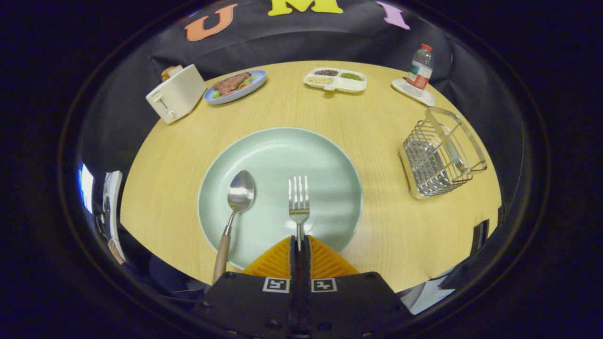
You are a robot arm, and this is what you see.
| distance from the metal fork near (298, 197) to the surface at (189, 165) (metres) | 0.23 |
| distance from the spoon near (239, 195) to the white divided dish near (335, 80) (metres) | 0.38 |
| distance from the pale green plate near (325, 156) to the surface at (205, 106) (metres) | 0.41 |
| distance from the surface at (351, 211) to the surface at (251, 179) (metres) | 0.14 |
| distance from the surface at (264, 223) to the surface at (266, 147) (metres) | 0.13 |
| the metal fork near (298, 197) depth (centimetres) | 18 |
